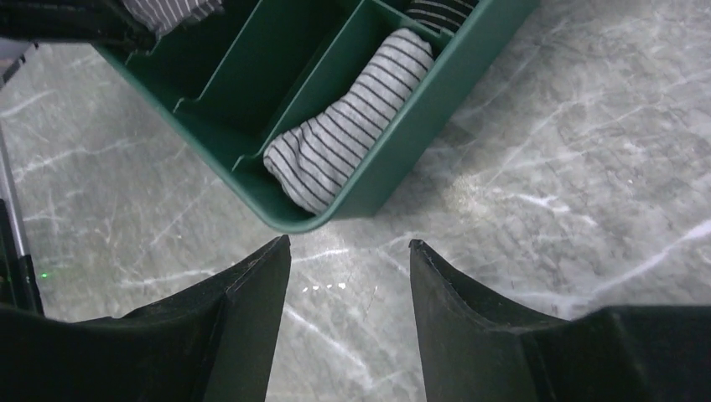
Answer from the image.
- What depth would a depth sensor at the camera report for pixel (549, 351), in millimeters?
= 43
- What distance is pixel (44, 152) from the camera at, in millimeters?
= 395
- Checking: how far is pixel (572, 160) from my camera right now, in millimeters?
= 202
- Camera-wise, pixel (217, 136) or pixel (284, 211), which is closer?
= pixel (284, 211)
